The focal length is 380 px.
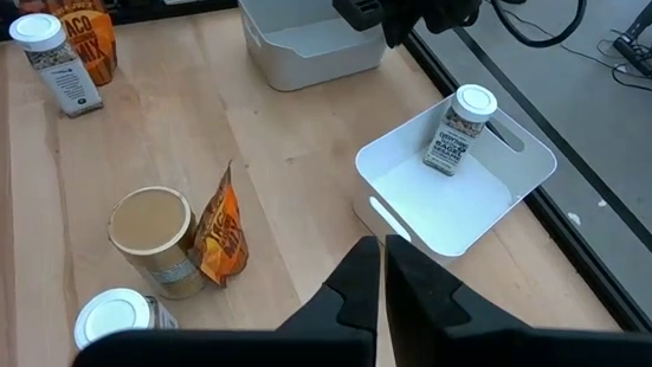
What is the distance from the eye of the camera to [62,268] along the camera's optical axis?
372 mm

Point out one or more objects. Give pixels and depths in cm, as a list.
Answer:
- pouch (219, 231): 32.8 cm
- jar (113, 319): 25.4 cm
- tan-topped tub (152, 231): 28.8 cm

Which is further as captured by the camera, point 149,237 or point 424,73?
point 424,73

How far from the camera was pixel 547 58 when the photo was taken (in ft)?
6.70

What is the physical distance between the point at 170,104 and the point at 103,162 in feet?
0.36

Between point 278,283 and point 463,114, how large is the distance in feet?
0.84

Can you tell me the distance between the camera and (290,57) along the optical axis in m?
0.47

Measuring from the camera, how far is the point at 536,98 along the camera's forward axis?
185.0 cm

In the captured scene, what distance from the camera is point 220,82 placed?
52.5 cm

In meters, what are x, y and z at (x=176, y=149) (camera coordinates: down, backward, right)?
(-0.040, -0.458, -0.175)

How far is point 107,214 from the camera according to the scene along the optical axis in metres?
0.41

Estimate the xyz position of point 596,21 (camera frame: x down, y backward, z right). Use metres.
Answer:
(-1.004, -2.287, 1.685)

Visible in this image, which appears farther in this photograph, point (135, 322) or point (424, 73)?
point (424, 73)

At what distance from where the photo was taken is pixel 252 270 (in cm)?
38.8

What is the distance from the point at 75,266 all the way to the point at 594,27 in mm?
2853

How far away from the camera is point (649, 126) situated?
1810mm

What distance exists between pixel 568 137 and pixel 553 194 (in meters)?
0.37

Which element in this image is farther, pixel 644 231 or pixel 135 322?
pixel 644 231
